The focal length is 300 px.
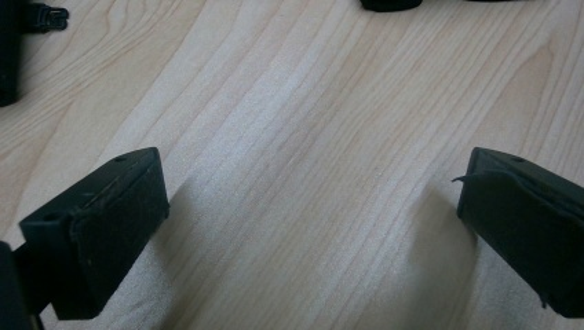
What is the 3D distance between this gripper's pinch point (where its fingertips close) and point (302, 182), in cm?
1.3

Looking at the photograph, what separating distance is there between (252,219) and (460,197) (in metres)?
0.064

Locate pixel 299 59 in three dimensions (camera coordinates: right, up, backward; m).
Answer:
(0.003, 0.042, -0.119)

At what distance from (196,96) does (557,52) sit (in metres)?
0.146

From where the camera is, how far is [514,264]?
0.069 m

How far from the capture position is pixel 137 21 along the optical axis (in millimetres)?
127

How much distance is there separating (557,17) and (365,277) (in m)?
0.141

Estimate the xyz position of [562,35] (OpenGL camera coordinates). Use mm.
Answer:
(114, 55, -125)

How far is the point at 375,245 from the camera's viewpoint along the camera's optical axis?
9.1 cm

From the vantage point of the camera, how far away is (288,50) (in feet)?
0.398

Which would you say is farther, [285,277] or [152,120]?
[152,120]

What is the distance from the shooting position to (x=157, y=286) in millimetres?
87

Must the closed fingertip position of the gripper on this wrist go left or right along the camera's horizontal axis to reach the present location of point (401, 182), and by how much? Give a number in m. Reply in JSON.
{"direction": "right", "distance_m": 0.032}

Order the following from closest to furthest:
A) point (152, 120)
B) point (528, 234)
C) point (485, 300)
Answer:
1. point (528, 234)
2. point (485, 300)
3. point (152, 120)

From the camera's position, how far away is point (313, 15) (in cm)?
12.9

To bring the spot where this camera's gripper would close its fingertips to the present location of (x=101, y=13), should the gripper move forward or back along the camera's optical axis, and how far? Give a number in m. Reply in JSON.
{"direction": "forward", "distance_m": 0.021}

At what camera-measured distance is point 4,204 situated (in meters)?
0.096

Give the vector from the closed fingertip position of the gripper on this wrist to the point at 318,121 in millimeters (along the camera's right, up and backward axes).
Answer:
(5, 11, -1)

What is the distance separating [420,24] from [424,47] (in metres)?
0.013

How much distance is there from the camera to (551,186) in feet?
0.204

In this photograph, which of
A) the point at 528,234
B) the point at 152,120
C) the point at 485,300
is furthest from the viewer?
the point at 152,120

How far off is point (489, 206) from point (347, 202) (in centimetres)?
3.9

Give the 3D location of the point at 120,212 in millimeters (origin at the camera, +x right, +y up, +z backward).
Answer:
(-37, -10, -65)

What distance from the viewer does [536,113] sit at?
0.360ft

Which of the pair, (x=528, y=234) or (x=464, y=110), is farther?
(x=464, y=110)

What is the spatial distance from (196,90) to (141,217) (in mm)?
58
